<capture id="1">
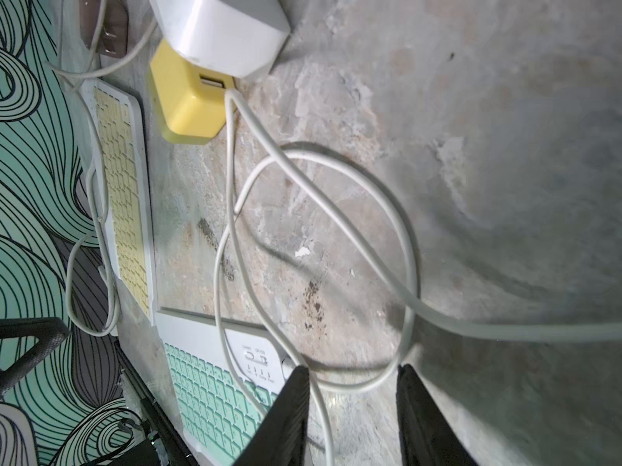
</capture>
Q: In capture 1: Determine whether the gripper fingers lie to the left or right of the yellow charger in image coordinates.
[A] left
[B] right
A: B
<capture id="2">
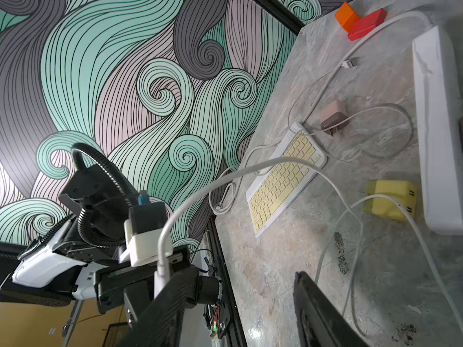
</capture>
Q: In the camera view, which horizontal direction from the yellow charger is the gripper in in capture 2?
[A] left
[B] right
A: A
